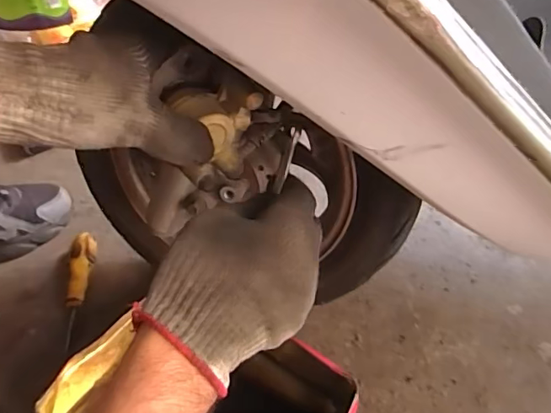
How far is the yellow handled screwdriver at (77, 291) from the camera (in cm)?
63.4
